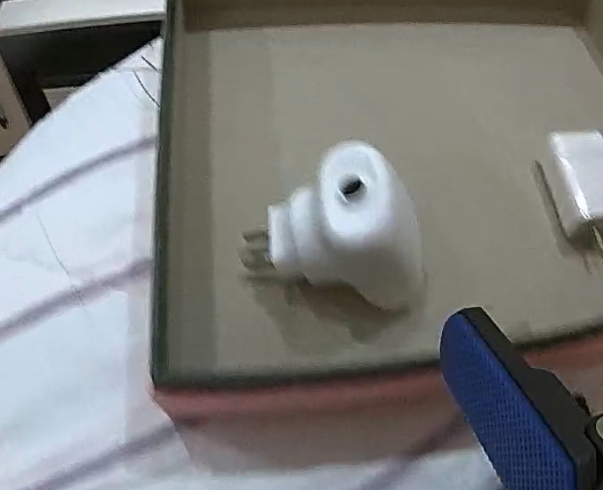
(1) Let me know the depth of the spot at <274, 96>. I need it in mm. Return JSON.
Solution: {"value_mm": 277}
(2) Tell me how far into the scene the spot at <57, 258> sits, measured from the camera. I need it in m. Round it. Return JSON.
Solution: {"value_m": 0.23}
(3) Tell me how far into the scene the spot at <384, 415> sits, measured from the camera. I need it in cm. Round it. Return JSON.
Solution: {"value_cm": 21}
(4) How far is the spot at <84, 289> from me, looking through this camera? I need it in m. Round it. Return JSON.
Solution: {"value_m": 0.22}
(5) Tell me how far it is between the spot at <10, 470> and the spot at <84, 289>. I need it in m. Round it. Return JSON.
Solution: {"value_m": 0.09}
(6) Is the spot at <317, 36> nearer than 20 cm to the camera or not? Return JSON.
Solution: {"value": false}
